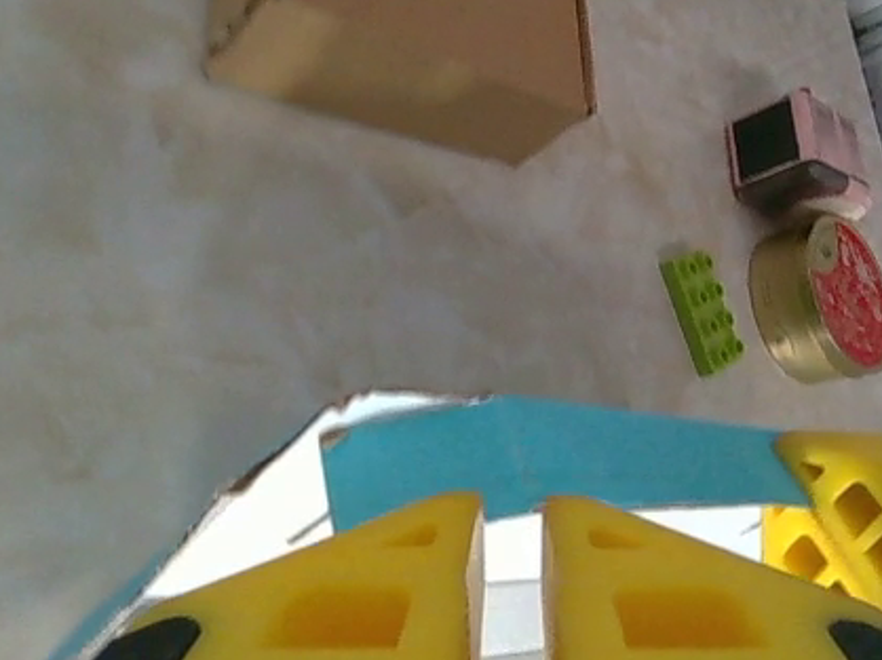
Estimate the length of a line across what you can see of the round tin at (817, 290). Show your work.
Real size ≈ 8.8 cm
Opposite edges: (802, 227), (839, 376)
Size in the image = sqrt((839 - 802)^2 + (376 - 227)^2) = 154 px
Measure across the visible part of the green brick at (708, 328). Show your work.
Real size ≈ 6.1 cm
Opposite edges: (683, 256), (723, 368)
Size in the image = sqrt((723 - 683)^2 + (368 - 256)^2) = 119 px
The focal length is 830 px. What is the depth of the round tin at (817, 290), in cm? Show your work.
Distance from the camera = focal length * real size / size in the image = 830 * 8.8 / 154 = 47.4 cm
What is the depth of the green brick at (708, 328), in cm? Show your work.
Distance from the camera = focal length * real size / size in the image = 830 * 6.1 / 119 = 42.5 cm
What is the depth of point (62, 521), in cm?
22.6
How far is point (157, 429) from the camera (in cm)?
24.9
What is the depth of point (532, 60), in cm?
33.9
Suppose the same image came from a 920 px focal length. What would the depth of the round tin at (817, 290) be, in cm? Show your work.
Distance from the camera = focal length * real size / size in the image = 920 * 8.8 / 154 = 52.6 cm
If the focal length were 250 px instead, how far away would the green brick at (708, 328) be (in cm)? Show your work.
Distance from the camera = focal length * real size / size in the image = 250 * 6.1 / 119 = 12.8 cm
